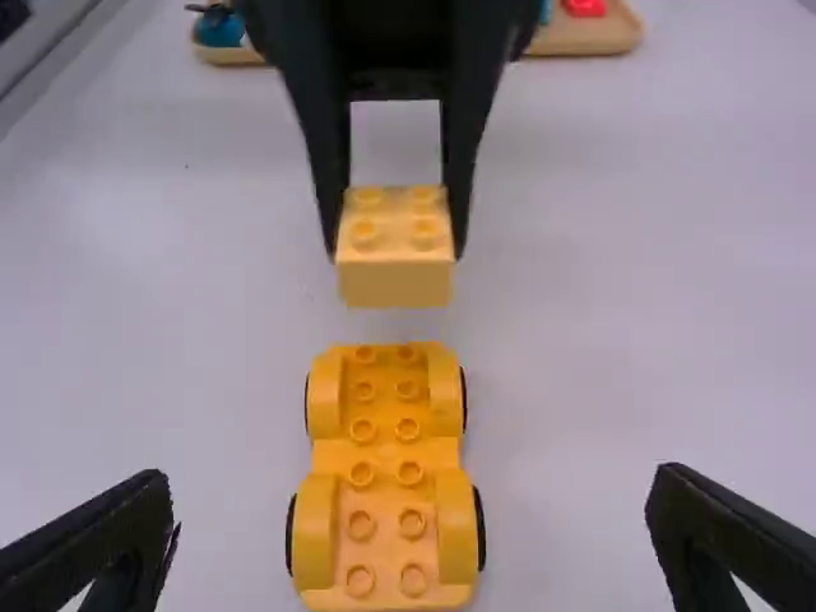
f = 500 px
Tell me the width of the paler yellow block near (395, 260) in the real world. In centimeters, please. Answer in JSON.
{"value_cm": 3.2}
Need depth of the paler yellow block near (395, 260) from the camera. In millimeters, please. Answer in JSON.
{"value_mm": 135}
